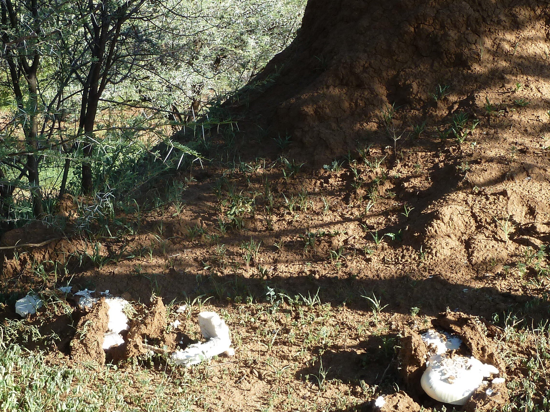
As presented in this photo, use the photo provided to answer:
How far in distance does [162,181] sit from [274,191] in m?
0.95

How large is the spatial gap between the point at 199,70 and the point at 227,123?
326cm

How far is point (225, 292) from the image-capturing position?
5071 mm

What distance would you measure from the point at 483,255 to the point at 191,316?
76.2 inches

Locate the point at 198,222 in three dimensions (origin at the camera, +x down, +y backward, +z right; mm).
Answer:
(125, -5506, -567)

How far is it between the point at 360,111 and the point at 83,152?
6.99 feet

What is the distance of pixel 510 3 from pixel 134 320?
12.2 ft

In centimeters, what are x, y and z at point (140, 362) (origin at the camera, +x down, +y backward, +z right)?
(98, -460, -84)

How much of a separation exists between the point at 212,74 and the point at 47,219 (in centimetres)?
465

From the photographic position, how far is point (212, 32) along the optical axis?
8850 mm

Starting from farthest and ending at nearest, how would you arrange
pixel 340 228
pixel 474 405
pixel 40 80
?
pixel 40 80 → pixel 340 228 → pixel 474 405

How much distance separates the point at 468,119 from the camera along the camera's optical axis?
18.6ft

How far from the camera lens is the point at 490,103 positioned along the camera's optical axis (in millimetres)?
5705

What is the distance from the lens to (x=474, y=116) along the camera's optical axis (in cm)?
566

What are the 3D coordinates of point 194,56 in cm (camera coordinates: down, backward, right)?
(-162, -817, -87)

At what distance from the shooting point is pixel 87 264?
5.38 m

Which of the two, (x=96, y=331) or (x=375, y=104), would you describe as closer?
(x=96, y=331)

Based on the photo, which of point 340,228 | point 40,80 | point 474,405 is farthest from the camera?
point 40,80

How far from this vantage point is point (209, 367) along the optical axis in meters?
4.49

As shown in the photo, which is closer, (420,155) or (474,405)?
(474,405)

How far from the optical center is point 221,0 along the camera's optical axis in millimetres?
9327

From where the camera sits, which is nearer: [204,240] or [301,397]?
[301,397]

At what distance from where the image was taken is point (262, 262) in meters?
5.21
